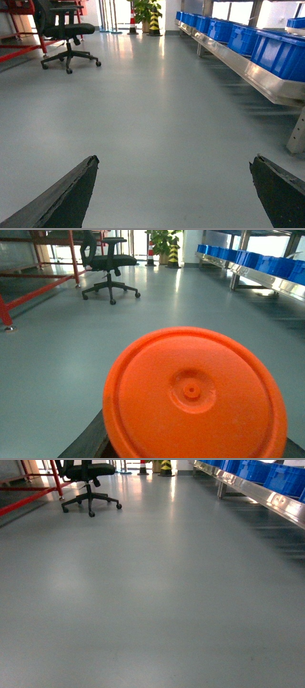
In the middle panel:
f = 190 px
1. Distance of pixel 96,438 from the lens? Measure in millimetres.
69 millimetres, roughly.
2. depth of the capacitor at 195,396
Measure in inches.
Around 2.6 inches.
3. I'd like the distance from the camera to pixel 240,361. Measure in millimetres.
It's 66 millimetres away.
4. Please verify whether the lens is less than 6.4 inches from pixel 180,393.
yes
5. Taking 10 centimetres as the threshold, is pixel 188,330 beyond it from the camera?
no
